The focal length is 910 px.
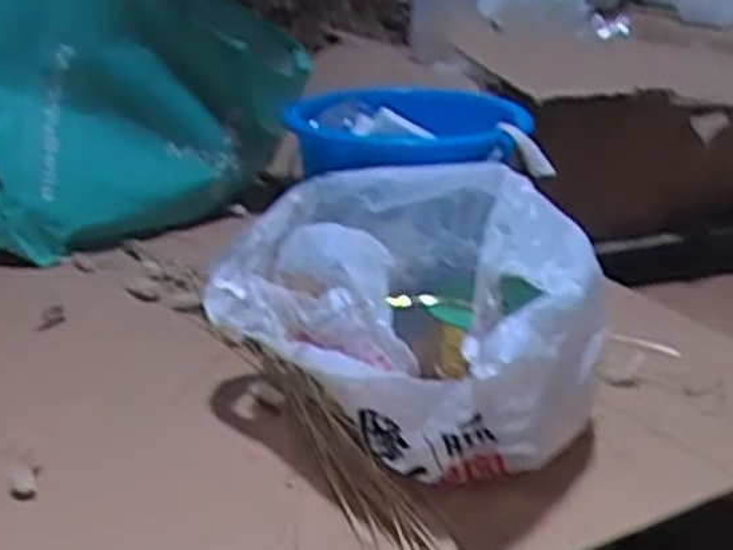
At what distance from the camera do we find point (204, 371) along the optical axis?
761 millimetres

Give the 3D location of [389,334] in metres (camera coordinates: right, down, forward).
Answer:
(0.015, 0.039, 0.604)

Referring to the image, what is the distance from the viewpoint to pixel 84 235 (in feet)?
3.144

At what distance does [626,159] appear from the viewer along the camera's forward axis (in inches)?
42.54

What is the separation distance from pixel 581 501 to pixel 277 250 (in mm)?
266

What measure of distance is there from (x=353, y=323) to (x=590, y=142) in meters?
0.559

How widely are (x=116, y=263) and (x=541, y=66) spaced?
2.430ft

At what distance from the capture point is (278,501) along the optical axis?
597 millimetres

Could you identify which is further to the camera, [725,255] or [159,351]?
[725,255]

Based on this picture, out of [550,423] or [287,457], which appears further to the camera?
[287,457]

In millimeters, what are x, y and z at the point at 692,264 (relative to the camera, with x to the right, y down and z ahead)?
(434, -13, 1233)

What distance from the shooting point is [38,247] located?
3.085 ft

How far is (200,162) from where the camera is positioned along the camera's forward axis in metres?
1.030

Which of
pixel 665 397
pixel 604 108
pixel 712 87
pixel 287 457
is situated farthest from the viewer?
pixel 712 87

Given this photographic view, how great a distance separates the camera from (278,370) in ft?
2.447

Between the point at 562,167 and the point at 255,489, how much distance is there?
23.20 inches

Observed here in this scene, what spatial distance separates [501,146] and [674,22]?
0.957 metres

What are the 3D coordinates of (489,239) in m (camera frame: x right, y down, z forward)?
(0.075, -0.022, 0.558)

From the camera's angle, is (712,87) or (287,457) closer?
(287,457)

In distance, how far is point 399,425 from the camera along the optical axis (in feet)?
1.778

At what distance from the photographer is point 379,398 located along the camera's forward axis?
539 mm

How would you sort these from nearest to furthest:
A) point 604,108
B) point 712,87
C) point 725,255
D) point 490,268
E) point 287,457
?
point 490,268 < point 287,457 < point 604,108 < point 725,255 < point 712,87

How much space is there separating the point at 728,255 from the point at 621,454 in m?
0.701
